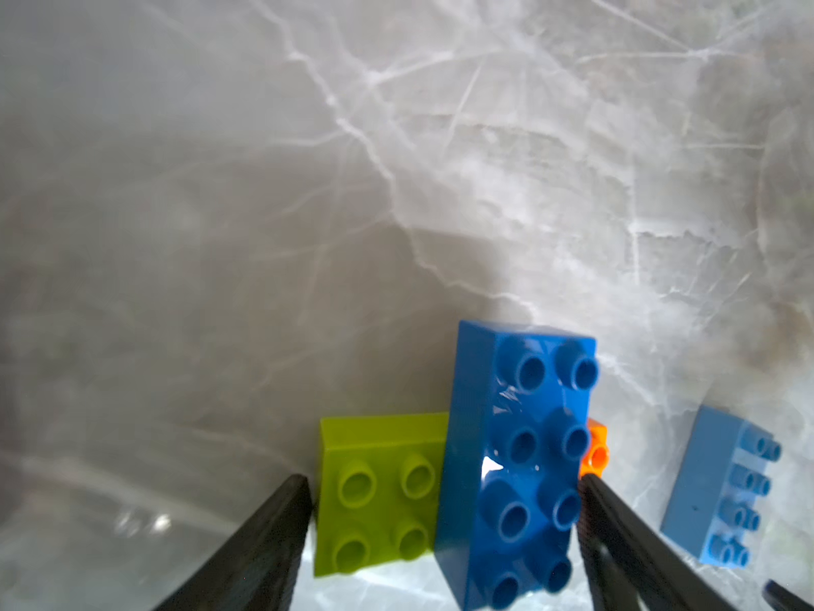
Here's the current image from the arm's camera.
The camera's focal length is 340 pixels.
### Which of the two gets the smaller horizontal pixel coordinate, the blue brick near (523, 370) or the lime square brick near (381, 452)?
the lime square brick

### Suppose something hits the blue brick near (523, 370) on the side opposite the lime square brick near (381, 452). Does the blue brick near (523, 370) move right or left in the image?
left

